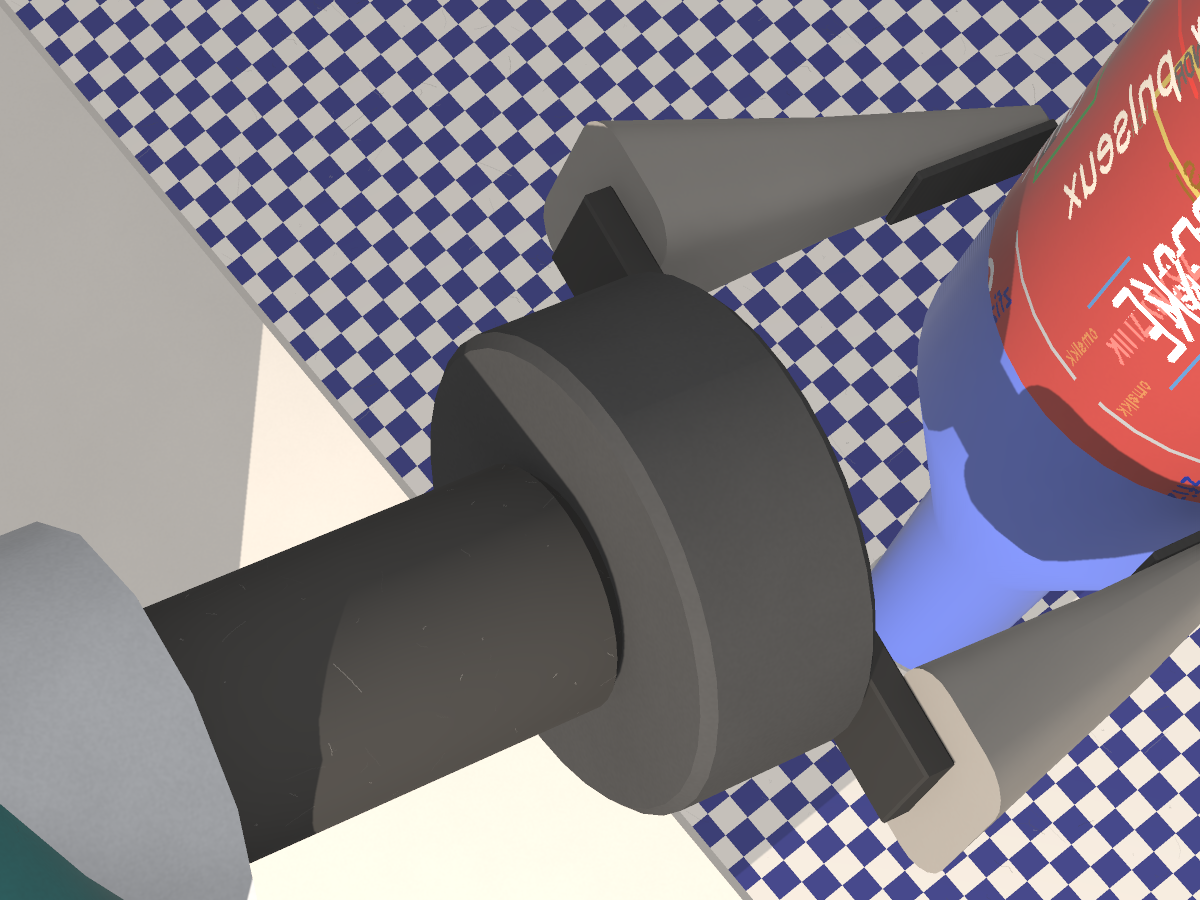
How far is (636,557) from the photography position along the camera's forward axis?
572 millimetres

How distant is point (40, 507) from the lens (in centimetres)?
89.4

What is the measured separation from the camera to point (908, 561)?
2.430ft

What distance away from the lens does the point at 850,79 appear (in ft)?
5.756

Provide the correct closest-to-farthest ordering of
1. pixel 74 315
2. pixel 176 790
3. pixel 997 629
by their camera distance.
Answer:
1. pixel 176 790
2. pixel 997 629
3. pixel 74 315

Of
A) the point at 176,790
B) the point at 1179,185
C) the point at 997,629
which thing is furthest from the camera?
the point at 997,629

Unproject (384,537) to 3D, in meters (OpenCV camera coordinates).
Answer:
(-0.033, 0.013, 0.574)

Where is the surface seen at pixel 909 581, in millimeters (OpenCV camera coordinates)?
(62, 26, 742)

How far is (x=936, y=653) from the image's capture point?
2.476 feet

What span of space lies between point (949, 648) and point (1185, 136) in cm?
19.7

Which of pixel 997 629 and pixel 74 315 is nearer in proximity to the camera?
pixel 997 629

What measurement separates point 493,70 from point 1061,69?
0.269 metres

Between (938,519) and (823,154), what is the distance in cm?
10.6

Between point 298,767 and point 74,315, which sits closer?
point 298,767

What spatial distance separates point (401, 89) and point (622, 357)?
1220mm

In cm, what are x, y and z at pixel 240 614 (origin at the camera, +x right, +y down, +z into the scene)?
(-5.4, 2.5, 56.0)

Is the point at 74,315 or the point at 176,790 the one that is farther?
the point at 74,315

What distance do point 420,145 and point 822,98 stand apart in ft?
0.629

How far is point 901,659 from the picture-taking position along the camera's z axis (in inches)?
30.01

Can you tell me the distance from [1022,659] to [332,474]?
320mm

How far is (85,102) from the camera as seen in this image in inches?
36.53

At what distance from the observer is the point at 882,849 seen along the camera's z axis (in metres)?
1.638

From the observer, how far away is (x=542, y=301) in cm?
173.9
